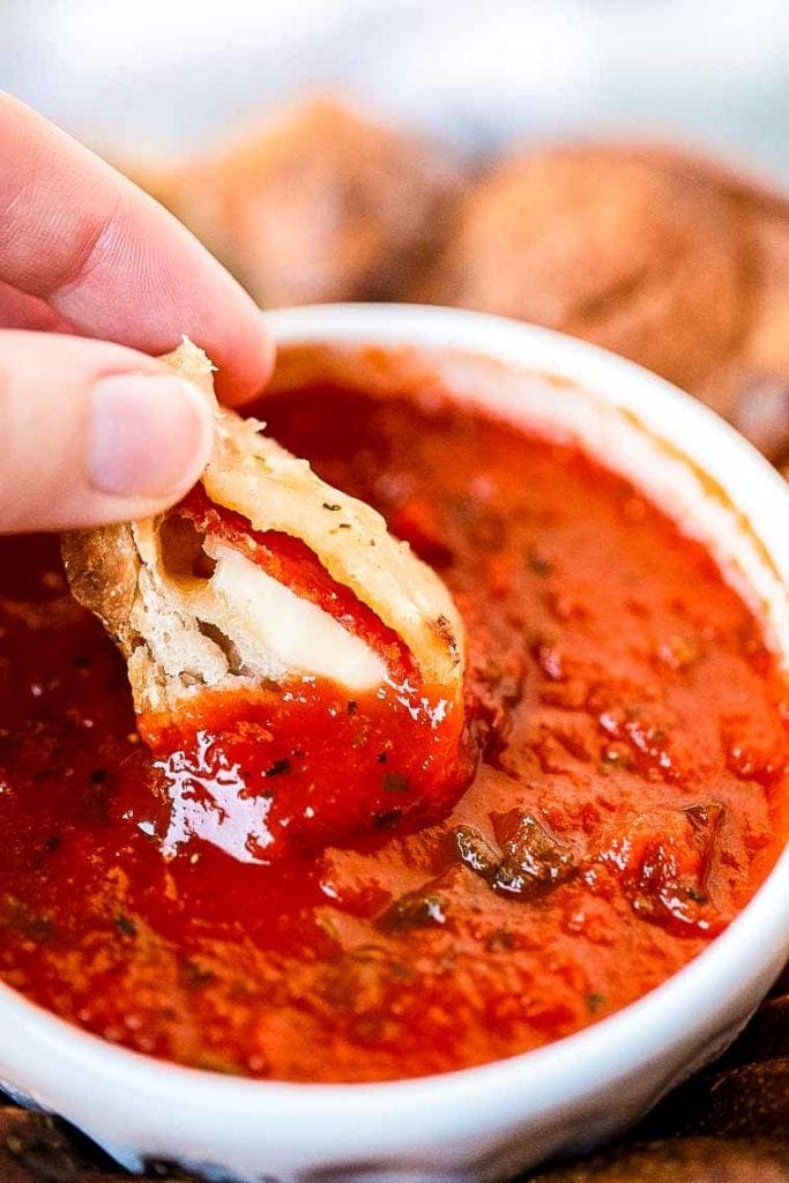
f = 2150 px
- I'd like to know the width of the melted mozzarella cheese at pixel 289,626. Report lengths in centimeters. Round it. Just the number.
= 1
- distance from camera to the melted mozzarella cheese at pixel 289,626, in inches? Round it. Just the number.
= 10
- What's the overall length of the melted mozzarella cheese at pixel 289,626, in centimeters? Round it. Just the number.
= 2
